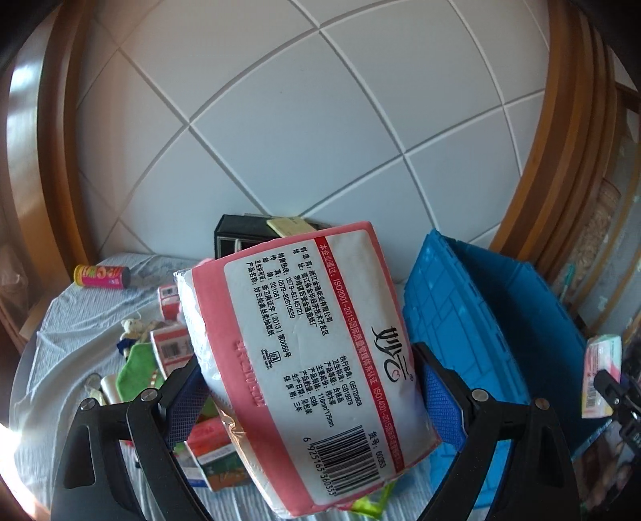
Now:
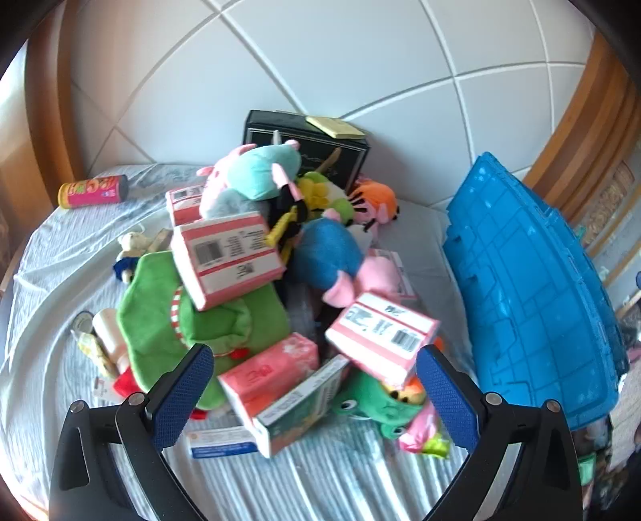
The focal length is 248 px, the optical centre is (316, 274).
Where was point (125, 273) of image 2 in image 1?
[125, 350]
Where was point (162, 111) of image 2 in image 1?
[154, 211]
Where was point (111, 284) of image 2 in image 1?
[115, 356]
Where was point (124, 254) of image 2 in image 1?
[125, 335]
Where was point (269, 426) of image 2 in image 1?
[203, 465]
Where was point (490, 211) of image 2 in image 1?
[432, 292]
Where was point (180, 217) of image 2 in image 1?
[166, 311]
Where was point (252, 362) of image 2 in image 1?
[202, 424]
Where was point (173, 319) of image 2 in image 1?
hidden
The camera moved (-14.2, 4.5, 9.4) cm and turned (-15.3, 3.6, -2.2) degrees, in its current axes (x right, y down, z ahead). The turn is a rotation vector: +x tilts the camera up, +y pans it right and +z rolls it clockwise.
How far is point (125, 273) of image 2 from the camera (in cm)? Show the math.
In image 1: (125, 350)
Lens distortion: too large to triangulate
Estimated depth: about 33.4 cm
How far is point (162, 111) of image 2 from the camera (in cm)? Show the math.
In image 1: (154, 211)
Lens distortion: too large to triangulate
Estimated depth: about 45.6 cm
